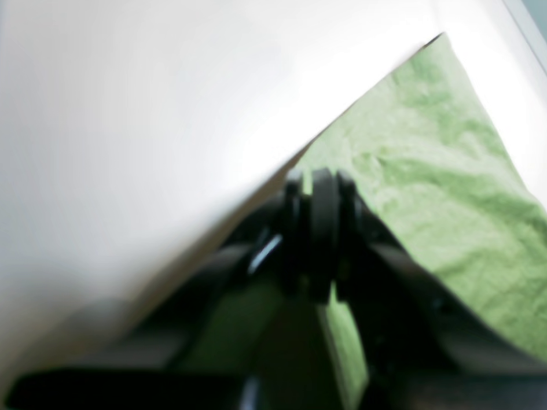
Compute the norm of the vector from pixel 294,353 to pixel 78,158. (in centimetres)
About 15.5cm
Compute the norm of the vector from pixel 516,136 to pixel 197,96. (in centimetres)
About 39.0cm
Compute the norm of the vector from pixel 32,50 to pixel 467,152. (in centimetres)
About 32.6cm
